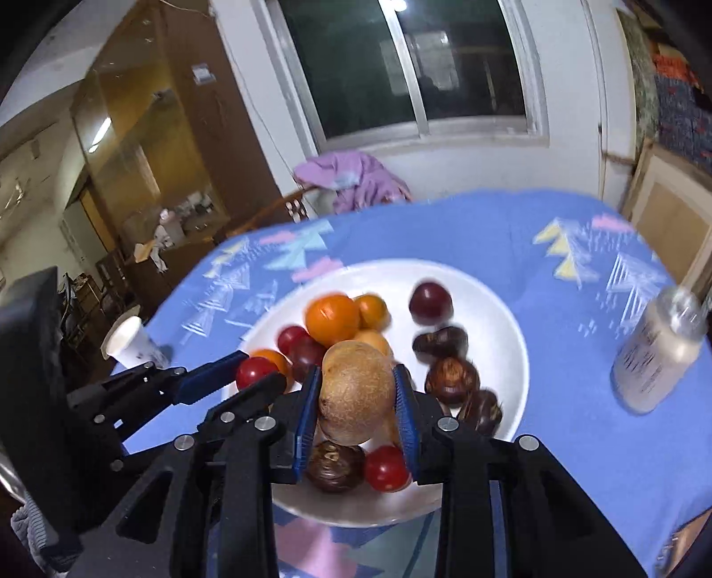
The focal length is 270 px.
### depth from camera for the surface at (317, 162)
A. 100.0 cm B. 34.6 cm C. 170.0 cm D. 58.9 cm
A.

### The surface at (443, 220) is how far from the camera?
A. 85.7 cm B. 40.1 cm
B.

### Which has the larger distance to the camera, the surface at (325, 132) or the surface at (161, 140)?
A. the surface at (325, 132) B. the surface at (161, 140)
A.

### Where along the depth axis is the surface at (531, 336), counting from the camera?
A. 21.7 cm B. 77.6 cm C. 50.7 cm D. 33.2 cm
A.

